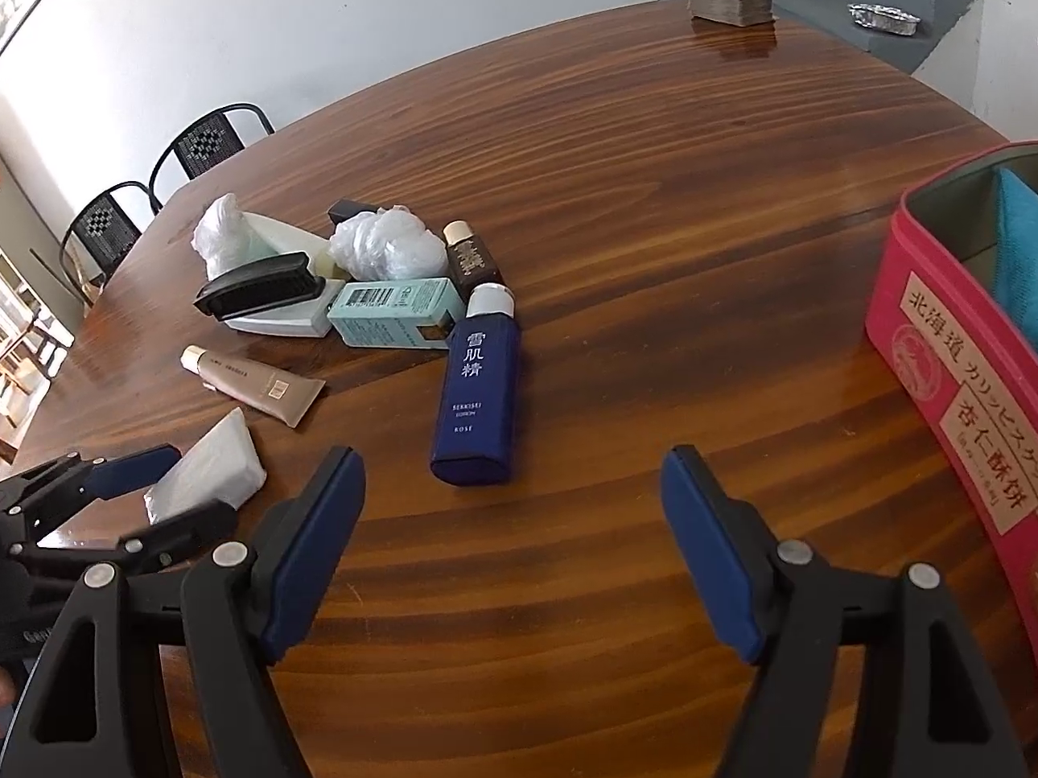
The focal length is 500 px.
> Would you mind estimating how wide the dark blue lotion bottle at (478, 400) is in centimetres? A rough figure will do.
approx. 3 cm
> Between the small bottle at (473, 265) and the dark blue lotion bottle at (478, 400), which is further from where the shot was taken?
the small bottle
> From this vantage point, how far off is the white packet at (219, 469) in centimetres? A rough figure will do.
approx. 20 cm
